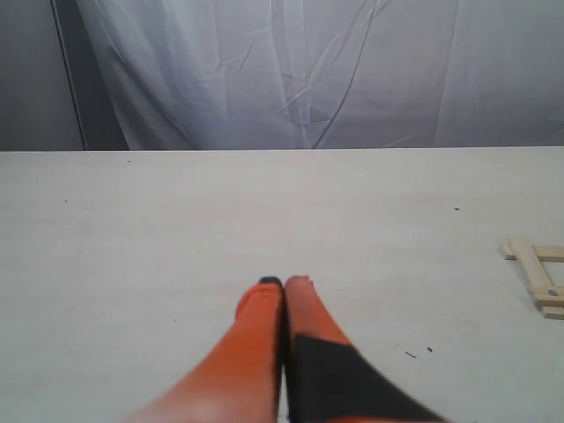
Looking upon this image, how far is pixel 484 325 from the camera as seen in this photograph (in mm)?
372

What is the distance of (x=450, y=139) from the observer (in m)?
0.833

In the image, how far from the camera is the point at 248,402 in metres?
0.063

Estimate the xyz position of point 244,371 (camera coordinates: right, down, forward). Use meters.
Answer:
(-0.006, 0.030, 0.072)

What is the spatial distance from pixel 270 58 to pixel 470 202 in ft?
1.364

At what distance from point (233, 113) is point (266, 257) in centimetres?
43.7

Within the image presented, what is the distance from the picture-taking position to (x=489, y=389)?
0.318 metres

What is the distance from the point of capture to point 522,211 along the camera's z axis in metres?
0.539

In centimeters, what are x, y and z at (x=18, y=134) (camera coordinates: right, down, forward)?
(-50.8, -11.2, 85.0)

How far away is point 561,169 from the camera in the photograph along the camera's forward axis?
0.648 metres

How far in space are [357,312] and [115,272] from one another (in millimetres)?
236

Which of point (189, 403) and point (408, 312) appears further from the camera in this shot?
point (408, 312)

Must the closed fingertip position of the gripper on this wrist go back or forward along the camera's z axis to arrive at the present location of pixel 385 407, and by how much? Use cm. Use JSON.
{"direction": "back", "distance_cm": 5.7}

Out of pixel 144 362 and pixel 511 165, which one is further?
pixel 511 165

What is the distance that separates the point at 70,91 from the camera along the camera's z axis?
0.991 m

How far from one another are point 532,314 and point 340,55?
1.710 ft

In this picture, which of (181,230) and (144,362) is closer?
(144,362)

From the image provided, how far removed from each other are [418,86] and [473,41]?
11.2 cm

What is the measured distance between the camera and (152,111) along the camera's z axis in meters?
0.908

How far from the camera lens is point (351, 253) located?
0.459 metres

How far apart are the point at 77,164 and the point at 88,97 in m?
0.416

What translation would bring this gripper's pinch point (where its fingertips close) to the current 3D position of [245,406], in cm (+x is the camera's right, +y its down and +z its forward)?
(-0.7, -0.2, -5.8)

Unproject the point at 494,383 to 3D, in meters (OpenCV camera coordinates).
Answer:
(0.158, 0.141, 0.322)

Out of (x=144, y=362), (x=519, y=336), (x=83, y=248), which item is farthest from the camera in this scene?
(x=83, y=248)

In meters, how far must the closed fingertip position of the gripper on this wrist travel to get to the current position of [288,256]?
0.334

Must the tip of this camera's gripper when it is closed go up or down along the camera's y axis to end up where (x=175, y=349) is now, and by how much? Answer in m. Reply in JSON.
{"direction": "down", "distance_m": 0.093}

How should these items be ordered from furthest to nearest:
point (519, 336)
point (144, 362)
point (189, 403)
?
point (519, 336), point (144, 362), point (189, 403)
